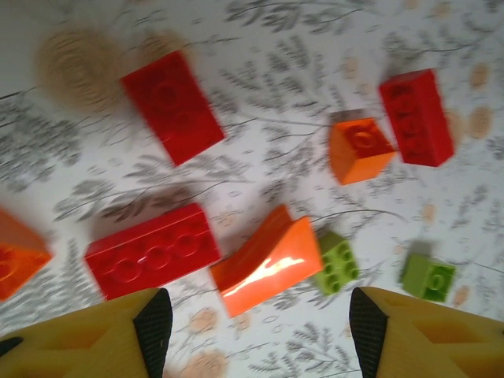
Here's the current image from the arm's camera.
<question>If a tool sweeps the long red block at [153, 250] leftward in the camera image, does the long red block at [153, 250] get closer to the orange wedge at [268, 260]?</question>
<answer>No.</answer>
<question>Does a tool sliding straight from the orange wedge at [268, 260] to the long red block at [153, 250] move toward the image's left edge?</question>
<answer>Yes.</answer>
